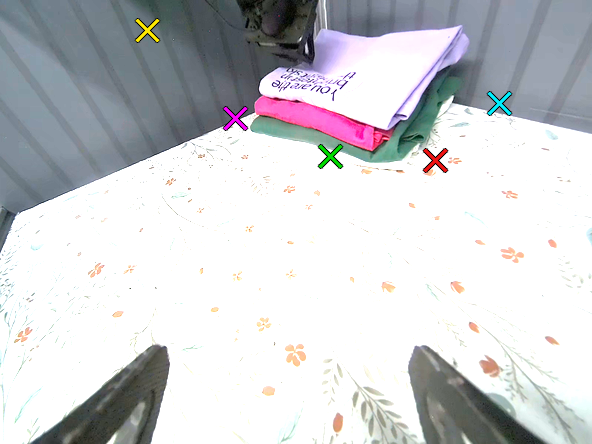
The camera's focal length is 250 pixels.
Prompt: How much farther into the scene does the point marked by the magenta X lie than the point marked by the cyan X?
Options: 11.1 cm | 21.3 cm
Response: 21.3 cm

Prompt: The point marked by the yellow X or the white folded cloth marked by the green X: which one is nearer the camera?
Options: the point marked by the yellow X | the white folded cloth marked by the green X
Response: the white folded cloth marked by the green X

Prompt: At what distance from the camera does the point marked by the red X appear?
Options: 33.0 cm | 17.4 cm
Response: 33.0 cm

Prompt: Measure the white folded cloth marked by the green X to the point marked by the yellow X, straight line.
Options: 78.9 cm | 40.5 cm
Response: 40.5 cm

